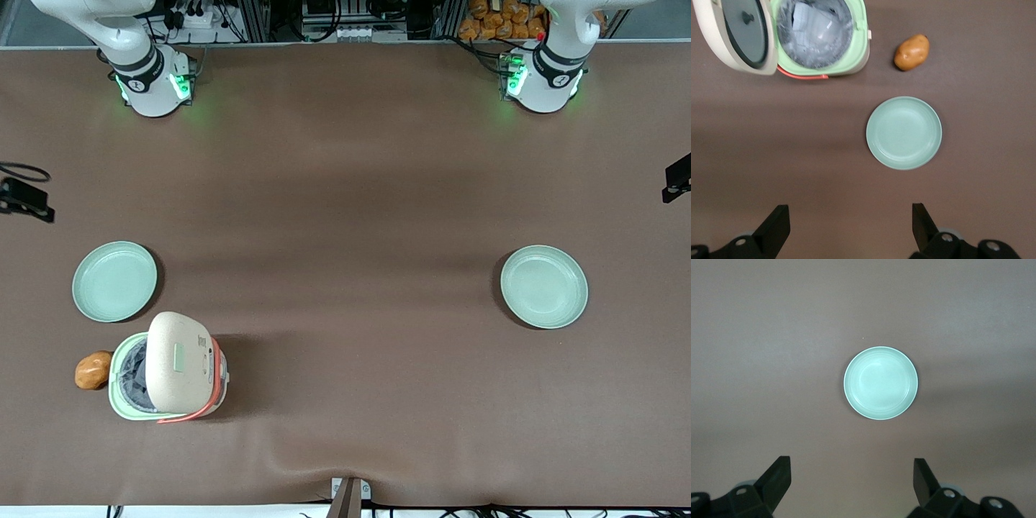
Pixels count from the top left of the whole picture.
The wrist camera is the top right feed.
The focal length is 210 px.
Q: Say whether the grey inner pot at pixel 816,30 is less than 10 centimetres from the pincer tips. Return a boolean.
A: false
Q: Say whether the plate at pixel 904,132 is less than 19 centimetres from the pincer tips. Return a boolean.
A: false
